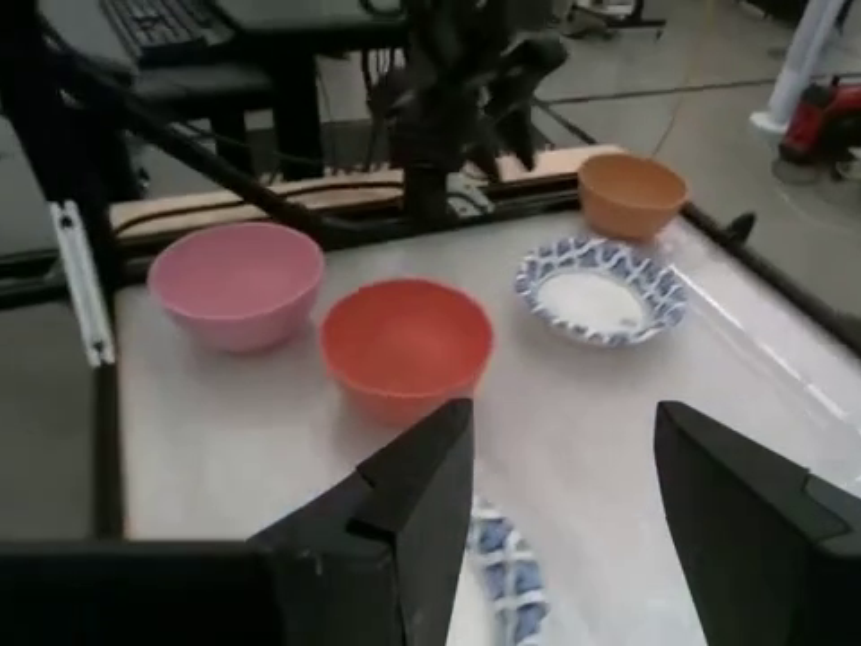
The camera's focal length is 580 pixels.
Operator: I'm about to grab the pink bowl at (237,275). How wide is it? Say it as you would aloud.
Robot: Fourteen centimetres
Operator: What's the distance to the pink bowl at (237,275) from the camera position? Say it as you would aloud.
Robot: Fifty-seven centimetres
